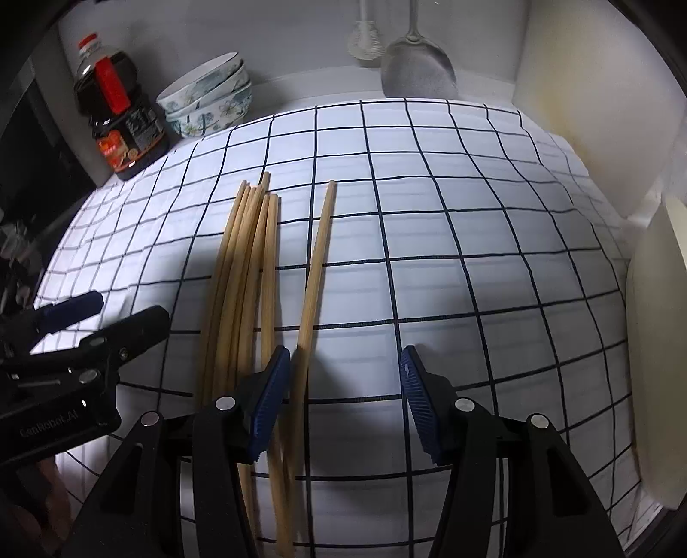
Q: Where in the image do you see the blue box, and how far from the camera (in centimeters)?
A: I don't see any blue box in this image.
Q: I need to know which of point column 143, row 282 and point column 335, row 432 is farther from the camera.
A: point column 143, row 282
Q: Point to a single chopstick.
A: column 316, row 262
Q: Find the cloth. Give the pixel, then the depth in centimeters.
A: column 472, row 258, 15.1 cm
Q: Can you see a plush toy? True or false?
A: false
